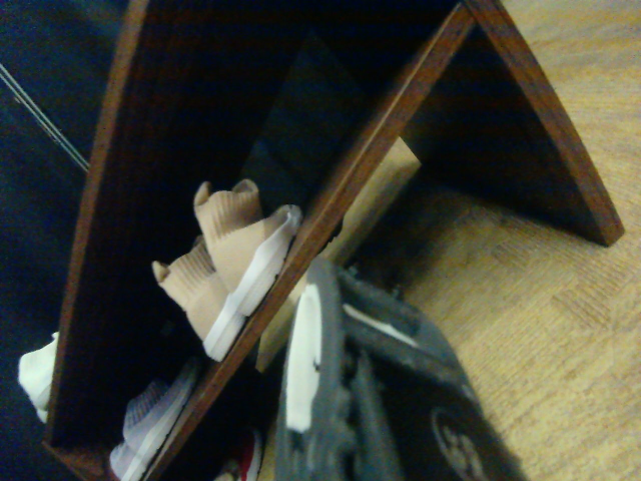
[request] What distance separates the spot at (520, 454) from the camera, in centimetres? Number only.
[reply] 14.1
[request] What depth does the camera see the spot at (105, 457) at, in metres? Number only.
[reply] 0.338
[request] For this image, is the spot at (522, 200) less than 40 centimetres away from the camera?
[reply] yes
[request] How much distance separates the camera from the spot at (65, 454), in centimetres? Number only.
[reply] 33.5
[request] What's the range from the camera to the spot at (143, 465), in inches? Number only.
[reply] 12.3
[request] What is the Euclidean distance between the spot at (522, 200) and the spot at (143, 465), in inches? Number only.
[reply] 16.6
